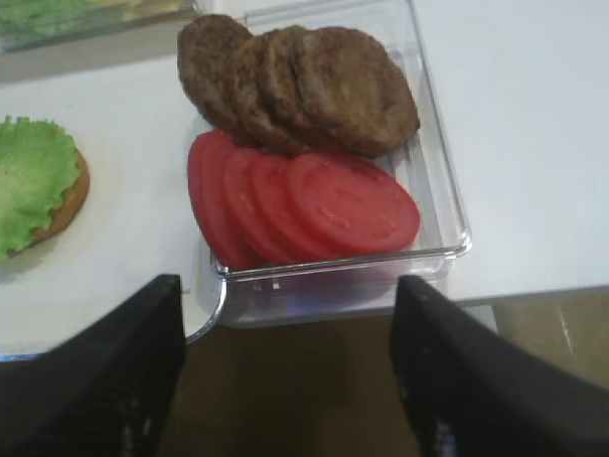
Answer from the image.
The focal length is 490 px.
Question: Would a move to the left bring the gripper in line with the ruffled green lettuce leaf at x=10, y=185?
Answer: Yes

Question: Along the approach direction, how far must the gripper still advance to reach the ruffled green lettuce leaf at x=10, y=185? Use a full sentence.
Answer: Counting only the direction the gripper points, the ruffled green lettuce leaf at x=10, y=185 is ahead of the jaw tips by 22.2 cm.

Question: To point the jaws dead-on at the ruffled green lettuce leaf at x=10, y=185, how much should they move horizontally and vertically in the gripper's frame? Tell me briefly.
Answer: The gripper should go 19.2 cm left and 4.2 cm down.

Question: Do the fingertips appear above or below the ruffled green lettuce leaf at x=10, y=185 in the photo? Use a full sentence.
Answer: In the photo, the fingertips are below the ruffled green lettuce leaf at x=10, y=185.

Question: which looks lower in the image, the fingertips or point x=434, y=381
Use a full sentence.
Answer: Point x=434, y=381 is lower in the image.

